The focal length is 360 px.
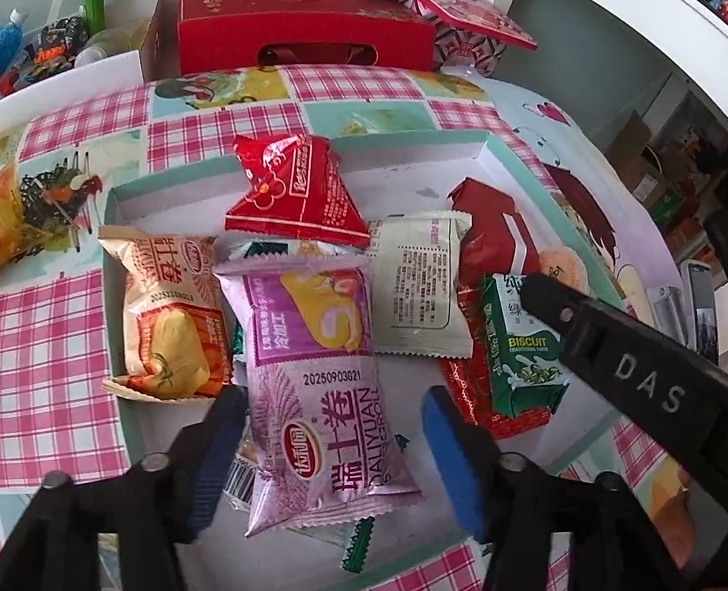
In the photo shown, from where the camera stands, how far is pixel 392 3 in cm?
41.5

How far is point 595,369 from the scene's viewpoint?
0.078 metres

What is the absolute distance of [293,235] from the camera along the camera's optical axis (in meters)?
0.178

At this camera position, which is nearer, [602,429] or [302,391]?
[302,391]

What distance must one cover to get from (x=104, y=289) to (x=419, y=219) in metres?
0.172

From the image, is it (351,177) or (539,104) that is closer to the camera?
(351,177)

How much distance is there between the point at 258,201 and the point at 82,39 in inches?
20.91

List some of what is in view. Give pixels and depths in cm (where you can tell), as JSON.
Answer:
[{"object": "red triangular bag", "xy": [297, 185], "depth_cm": 17.0}, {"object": "tray", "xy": [520, 155]}, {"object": "purple roll cake pack", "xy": [326, 390], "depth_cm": 11.3}, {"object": "red gift box", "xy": [304, 33], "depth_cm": 34.0}, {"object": "orange bread pack", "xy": [169, 320], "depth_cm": 13.0}, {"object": "white packet", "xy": [418, 290], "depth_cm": 17.8}]

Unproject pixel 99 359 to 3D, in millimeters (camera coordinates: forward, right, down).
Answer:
(152, -139, 34)

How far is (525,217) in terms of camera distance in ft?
0.875

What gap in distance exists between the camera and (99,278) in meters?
0.172

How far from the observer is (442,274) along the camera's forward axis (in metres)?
0.181

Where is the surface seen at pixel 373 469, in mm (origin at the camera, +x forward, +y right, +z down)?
(111, 4, 58)

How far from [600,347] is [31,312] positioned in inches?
10.62

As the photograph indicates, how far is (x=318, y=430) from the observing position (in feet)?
0.356

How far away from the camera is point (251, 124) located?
24.8 centimetres

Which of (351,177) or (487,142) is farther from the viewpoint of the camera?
(487,142)

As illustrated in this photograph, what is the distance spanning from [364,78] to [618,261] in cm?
29.4
